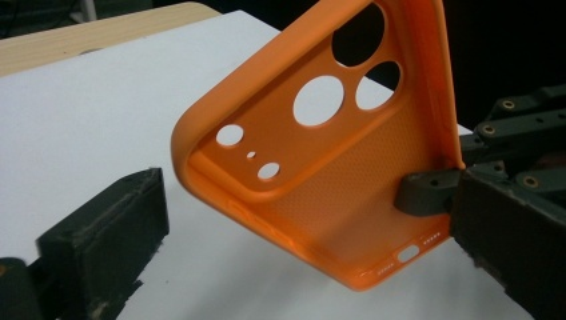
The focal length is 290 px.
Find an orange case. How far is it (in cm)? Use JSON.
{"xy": [319, 208], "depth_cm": 10.0}
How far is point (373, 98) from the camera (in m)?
0.400
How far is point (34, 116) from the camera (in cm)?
23.8
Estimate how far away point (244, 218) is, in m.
0.089
